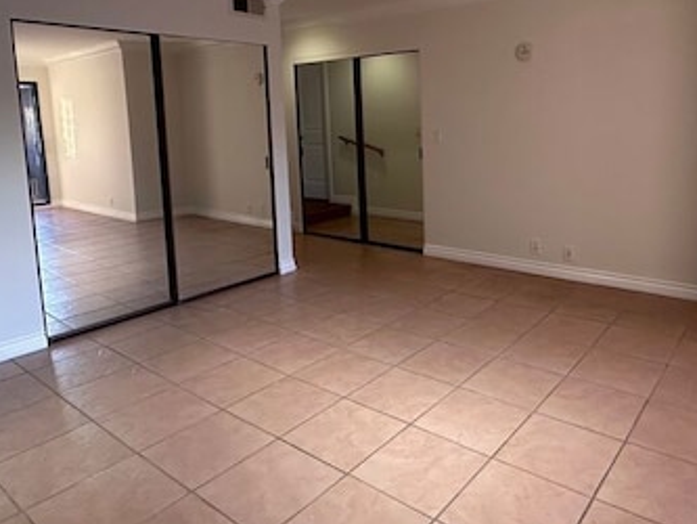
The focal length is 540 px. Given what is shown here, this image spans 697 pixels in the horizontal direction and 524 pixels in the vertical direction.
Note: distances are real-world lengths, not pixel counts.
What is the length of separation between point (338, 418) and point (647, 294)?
267cm

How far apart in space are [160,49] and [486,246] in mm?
3158

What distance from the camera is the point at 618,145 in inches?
149

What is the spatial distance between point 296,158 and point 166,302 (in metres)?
2.60

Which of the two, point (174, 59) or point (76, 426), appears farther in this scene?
point (174, 59)

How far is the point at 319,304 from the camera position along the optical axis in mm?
4234

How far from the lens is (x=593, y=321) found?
3.51 meters

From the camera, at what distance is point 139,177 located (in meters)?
5.37

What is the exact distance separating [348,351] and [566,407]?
4.32ft

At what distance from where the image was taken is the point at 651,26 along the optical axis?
3.41 metres

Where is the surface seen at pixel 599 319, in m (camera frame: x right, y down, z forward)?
(1.71, 0.37, 3.53)

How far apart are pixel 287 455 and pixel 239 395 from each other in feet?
2.06

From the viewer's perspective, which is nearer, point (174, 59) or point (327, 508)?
point (327, 508)

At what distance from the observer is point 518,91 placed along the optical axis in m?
4.23

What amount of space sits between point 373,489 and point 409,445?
0.30 metres

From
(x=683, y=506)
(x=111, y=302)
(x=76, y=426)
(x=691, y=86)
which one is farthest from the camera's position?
(x=111, y=302)

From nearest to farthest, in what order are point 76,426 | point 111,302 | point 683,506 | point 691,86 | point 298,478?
point 683,506 → point 298,478 → point 76,426 → point 691,86 → point 111,302

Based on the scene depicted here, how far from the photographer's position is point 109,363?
3.50m

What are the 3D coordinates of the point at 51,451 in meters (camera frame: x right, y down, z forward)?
(-1.24, 0.78, 2.66)

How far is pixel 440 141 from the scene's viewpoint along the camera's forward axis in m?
4.93

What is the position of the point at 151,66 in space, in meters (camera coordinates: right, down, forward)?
(-1.44, -1.49, 4.05)

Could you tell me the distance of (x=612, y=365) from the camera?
9.60 ft
